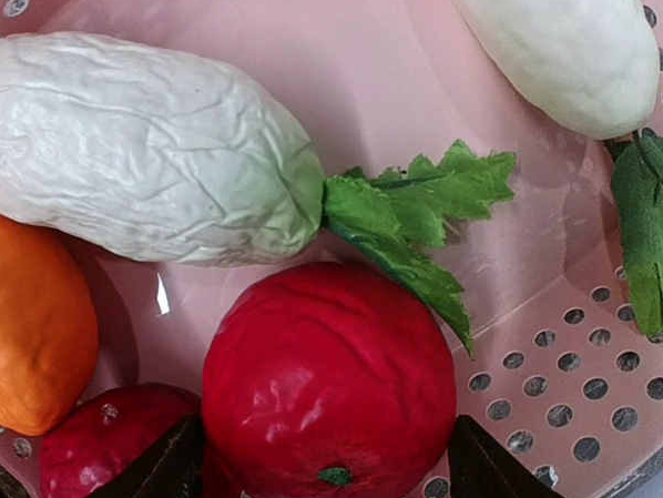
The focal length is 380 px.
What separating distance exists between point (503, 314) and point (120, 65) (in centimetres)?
15.2

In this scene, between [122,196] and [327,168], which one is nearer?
[122,196]

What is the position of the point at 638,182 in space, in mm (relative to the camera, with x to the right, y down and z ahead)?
(98, -21, 92)

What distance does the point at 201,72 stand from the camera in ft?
0.228

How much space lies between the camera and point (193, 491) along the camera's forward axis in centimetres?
8.1

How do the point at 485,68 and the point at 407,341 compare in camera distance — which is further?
the point at 485,68

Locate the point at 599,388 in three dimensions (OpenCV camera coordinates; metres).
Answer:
(0.084, 0.044, 0.094)

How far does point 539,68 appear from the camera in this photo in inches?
3.10

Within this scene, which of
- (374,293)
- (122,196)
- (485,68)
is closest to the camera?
(122,196)

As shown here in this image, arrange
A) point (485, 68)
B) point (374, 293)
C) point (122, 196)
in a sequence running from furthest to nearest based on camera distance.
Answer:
point (485, 68), point (374, 293), point (122, 196)

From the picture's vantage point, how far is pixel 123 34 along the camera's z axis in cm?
9.7

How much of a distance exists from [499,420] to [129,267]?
13.6cm

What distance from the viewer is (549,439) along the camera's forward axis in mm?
91

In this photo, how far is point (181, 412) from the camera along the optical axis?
0.110m

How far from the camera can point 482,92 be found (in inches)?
4.50

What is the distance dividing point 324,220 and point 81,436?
9.7 cm

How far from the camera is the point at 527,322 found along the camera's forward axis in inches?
5.29

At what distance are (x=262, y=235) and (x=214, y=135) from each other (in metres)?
0.025

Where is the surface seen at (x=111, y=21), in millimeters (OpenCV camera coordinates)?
(-72, -74, 94)

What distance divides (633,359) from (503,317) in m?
0.057

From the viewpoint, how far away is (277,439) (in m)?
0.073

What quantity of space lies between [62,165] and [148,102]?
22 millimetres

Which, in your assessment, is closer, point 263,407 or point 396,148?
point 263,407
